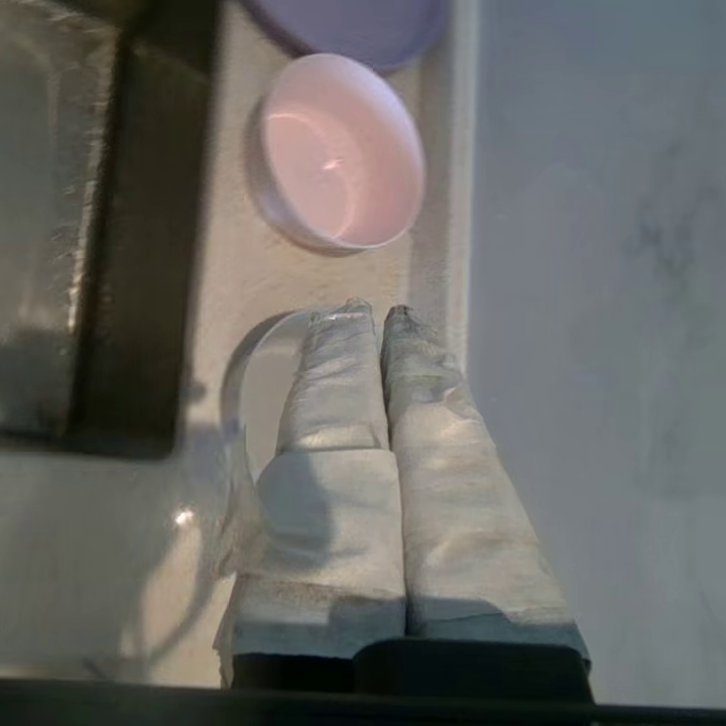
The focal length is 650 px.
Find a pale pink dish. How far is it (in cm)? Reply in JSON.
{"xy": [342, 151], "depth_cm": 44.4}
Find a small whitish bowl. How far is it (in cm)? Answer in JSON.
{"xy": [262, 393], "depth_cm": 40.3}
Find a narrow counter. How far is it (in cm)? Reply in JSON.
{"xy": [229, 262], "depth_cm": 41.2}
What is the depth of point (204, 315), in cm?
39.7
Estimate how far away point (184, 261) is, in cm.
41.2
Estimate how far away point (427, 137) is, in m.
0.48
